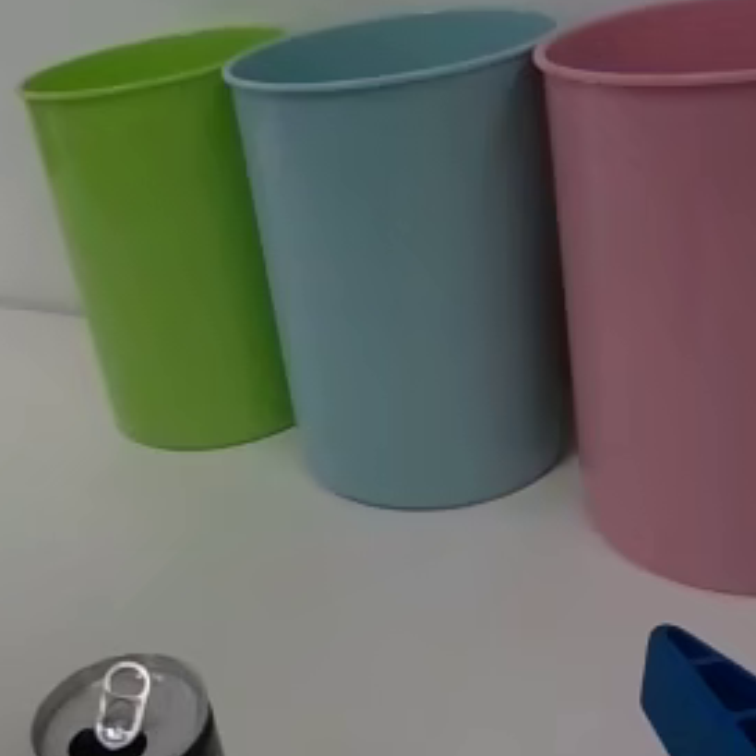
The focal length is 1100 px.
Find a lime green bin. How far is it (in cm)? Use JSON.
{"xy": [148, 173], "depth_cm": 57.8}
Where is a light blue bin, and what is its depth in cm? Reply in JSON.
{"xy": [405, 217], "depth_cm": 48.4}
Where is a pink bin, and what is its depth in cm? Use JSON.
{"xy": [738, 228], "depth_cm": 39.0}
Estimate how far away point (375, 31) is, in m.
0.60
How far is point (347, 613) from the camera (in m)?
0.49
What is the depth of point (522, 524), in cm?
52.7
